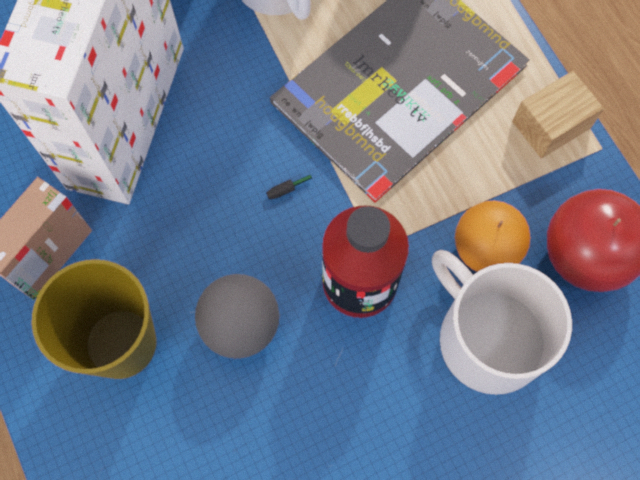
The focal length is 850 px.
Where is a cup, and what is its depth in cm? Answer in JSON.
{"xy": [95, 320], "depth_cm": 70.2}
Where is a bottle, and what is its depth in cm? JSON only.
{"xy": [363, 260], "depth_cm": 60.6}
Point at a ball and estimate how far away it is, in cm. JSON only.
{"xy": [237, 316], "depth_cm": 64.4}
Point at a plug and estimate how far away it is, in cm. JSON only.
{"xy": [285, 188], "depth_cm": 73.7}
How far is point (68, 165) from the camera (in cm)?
68.6
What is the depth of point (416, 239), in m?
0.733
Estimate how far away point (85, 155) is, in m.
0.654
